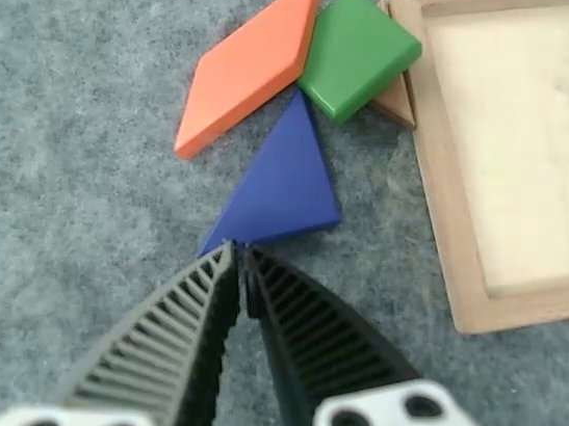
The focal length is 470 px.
The distance between the lens and the tray @ (x=445, y=192) is 153 millimeters.
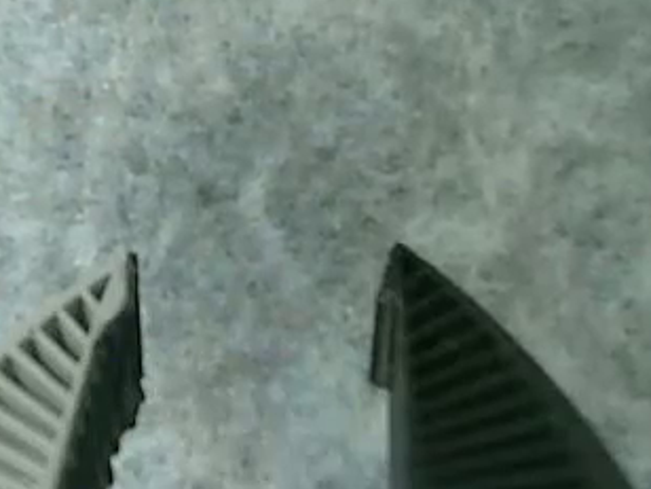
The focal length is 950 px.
The distance between the lens and the point at (x=504, y=64) is 127 millimeters.
